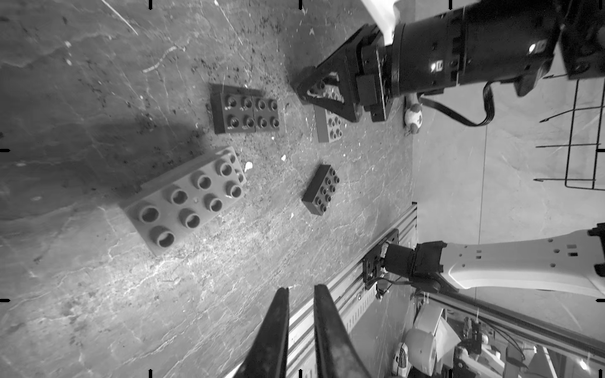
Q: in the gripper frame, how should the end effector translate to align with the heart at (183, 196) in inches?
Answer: The alignment correction needed for the heart at (183, 196) in the tool frame is 2.7 inches to the left and 1.0 inches up.
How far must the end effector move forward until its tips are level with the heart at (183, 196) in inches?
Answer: Counting only the direction the gripper points, the heart at (183, 196) is ahead of the jaw tips by 1.8 inches.
